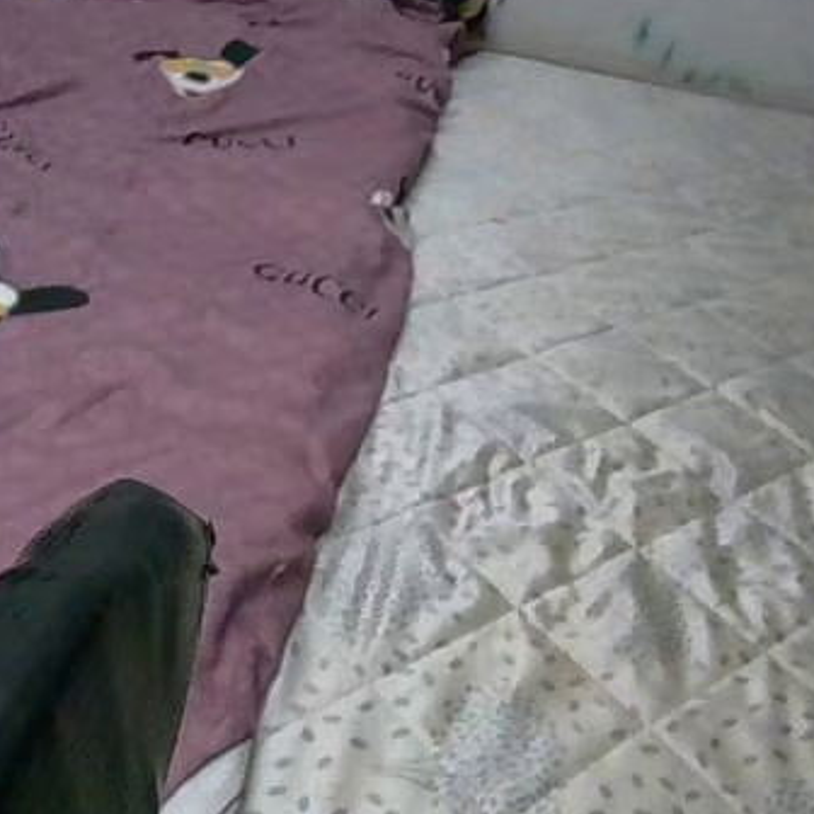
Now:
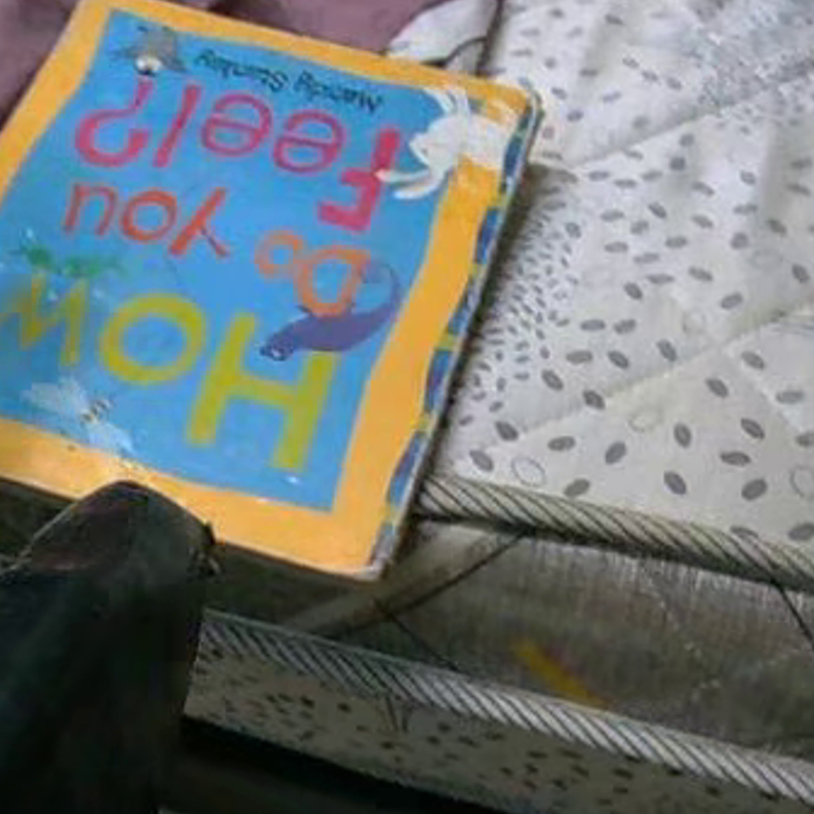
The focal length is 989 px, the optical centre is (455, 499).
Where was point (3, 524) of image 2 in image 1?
out of view
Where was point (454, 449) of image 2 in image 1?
out of view
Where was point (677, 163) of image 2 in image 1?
out of view
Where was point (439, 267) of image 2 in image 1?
out of view
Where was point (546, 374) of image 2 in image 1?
out of view
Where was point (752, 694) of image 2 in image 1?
out of view
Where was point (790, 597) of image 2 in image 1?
out of view
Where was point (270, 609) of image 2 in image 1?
out of view
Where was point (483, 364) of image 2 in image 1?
out of view
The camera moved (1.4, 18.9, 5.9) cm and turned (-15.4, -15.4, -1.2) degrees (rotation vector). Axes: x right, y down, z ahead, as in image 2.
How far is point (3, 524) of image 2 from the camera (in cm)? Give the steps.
Match in image 1: out of view, so can't triangulate
Depth ≈ 33.3 cm
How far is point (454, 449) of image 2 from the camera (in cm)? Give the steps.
Match in image 1: out of view, so can't triangulate
Depth ≈ 29.7 cm
